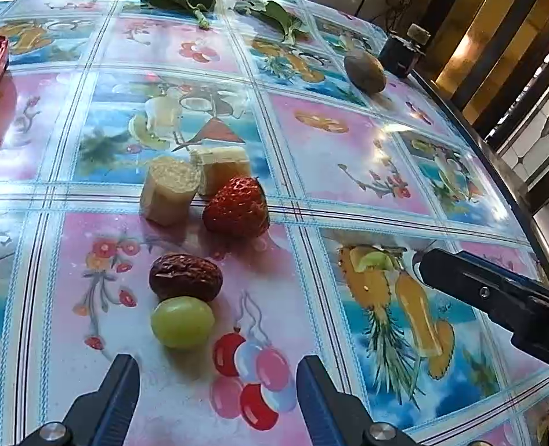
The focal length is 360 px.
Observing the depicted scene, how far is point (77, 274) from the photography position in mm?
140

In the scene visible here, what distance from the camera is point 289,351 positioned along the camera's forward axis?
15.6cm

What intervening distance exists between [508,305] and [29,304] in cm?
20.9

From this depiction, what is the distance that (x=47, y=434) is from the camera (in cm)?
5.9

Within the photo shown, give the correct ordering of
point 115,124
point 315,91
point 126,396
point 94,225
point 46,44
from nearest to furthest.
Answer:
1. point 126,396
2. point 94,225
3. point 115,124
4. point 46,44
5. point 315,91

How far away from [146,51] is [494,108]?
1.815 metres

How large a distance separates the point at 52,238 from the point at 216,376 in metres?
0.100

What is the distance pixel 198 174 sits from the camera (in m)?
0.175

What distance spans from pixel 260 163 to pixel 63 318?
15.5 cm

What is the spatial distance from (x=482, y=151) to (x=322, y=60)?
0.250 meters

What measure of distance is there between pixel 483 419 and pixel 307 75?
348 mm

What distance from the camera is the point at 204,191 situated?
7.33 inches

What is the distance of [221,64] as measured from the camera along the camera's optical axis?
0.311 metres

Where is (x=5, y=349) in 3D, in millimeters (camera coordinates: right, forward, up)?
(-107, 106, -48)

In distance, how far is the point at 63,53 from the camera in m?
0.250

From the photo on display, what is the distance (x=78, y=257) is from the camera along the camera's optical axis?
0.477 ft

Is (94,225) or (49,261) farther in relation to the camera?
(94,225)

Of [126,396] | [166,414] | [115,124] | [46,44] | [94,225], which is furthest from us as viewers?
[46,44]

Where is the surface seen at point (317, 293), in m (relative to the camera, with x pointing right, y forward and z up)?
(0.023, 0.184, -0.036)

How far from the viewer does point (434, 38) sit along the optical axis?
124.1 centimetres

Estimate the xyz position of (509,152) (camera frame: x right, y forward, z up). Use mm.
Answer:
(1667, 2097, 545)

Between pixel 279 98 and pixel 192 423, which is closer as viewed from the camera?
pixel 192 423
